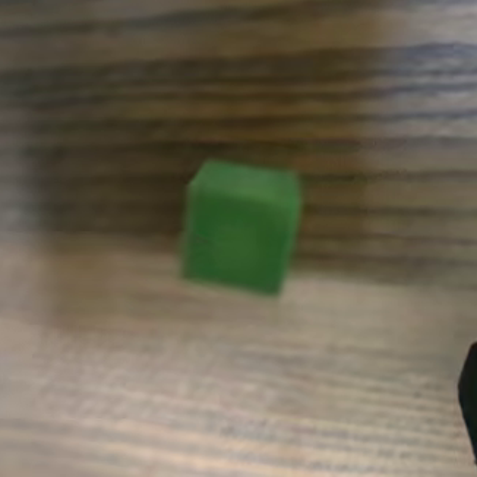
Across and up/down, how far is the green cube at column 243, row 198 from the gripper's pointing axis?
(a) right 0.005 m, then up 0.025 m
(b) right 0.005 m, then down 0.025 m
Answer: a
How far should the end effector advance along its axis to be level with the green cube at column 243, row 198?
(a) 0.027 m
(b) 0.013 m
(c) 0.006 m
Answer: a
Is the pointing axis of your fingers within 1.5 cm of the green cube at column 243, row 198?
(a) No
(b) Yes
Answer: a
